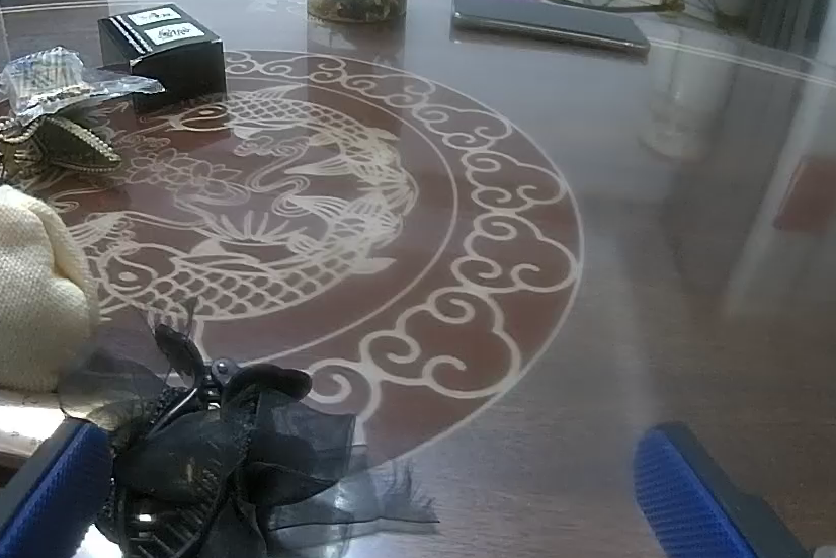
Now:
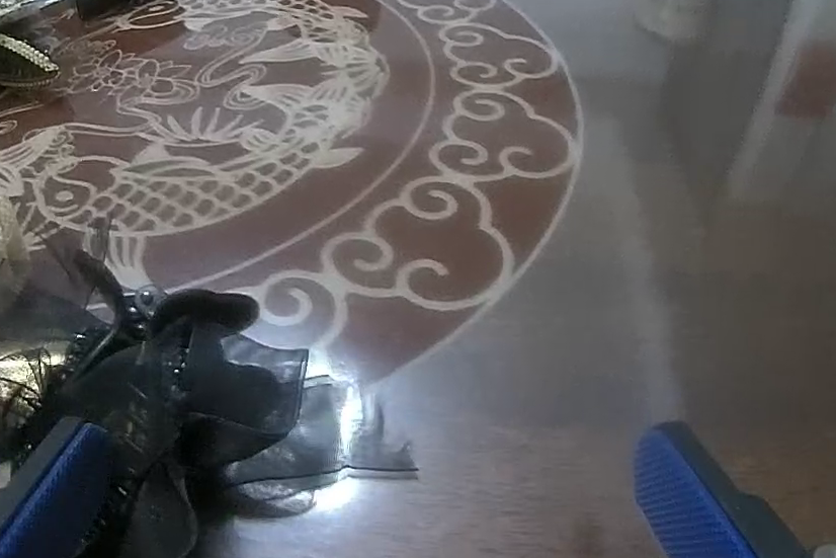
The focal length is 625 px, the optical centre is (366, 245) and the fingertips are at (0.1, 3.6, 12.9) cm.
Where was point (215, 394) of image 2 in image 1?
[277, 448]
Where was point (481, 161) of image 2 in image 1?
[496, 276]
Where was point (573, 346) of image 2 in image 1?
[569, 431]
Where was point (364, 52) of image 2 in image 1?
[396, 172]
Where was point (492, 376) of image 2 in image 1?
[501, 451]
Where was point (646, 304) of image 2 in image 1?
[637, 398]
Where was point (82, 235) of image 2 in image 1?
[146, 313]
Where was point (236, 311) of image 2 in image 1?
[296, 383]
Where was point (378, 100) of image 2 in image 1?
[407, 217]
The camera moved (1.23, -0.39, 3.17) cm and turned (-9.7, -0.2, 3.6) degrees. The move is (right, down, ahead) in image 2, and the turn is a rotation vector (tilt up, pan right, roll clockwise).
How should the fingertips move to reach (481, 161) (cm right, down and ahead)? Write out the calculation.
Same point in image 1: (496, 276)
Lens distortion: small
Corrected for the turn = (496, 276) rotated by (9.7, 0.2, -3.6) degrees = (498, 161)
Shift in x = 498 - 481 = 17 px
Pixels from centre = 498 - 366 = 132 px
Depth = (focal length × move right - pixels from centre × move ahead) / shift = (625 × 1.23 - 132 × 3.17) / 17 = (768.75 - 418.44) / 17 = 350.31 / 17 = 20.6 cm
Right of the camera = (x - centre x) × depth / focal length = (481 - 366) × 20.6 / 625 = 3.8 cm
Down from the camera = (y - centre y) × depth / focal length = (161 - 245) × 20.6 / 625 = -2.8 cm
Offset = (right, down, depth) - fingertips = (3.8, -2.8, 20.6) - (0.1, 3.6, 12.9) = (3.7, -6.4, 7.7) cm
If I closed now, would that point be between the fingertips? no
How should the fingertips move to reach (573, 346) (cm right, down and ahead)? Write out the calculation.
Same point in image 1: (569, 431)
Lens distortion: too large to triangulate
Depth ≈ 15.1 cm
Right of the camera ≈ 5.3 cm
Down from the camera ≈ 2.6 cm
Offset = (right, down, depth) - fingertips = (5.3, 2.6, 15.1) - (0.1, 3.6, 12.9) = (5.2, -1.0, 2.2) cm
If I closed now, would that point be between the fingertips? no
